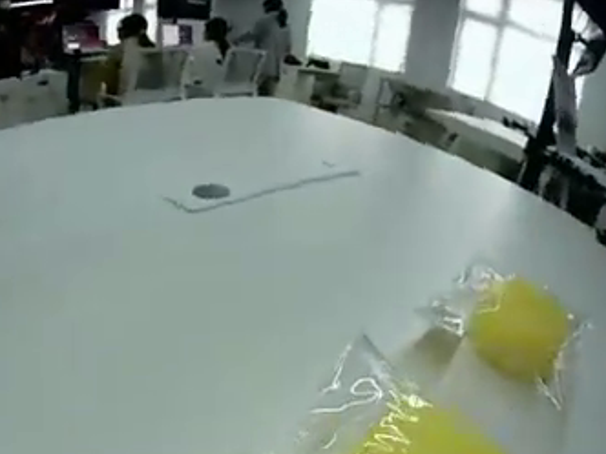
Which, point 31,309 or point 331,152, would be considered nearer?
point 31,309

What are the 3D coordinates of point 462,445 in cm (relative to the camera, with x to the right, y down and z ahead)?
(6.8, 8.1, 12.6)

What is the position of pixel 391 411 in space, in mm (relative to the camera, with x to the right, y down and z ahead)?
(38, 70, 138)

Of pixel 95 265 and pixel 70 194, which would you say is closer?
pixel 95 265

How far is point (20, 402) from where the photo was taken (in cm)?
14.0

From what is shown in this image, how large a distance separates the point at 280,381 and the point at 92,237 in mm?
205

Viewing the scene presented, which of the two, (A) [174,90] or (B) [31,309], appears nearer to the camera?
(B) [31,309]

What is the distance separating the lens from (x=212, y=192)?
40.7 centimetres

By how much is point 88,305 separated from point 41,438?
10.3cm

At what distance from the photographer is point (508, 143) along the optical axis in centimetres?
197.0

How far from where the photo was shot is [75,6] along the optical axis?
7.925ft

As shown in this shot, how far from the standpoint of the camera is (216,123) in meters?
0.74

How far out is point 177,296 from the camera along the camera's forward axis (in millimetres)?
243

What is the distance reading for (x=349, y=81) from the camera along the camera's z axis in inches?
191.36

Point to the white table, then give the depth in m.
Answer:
[39,319], 0.194 m

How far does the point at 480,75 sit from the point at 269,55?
275.1cm

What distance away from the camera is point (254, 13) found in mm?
5882

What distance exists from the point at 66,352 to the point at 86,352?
0.040 feet
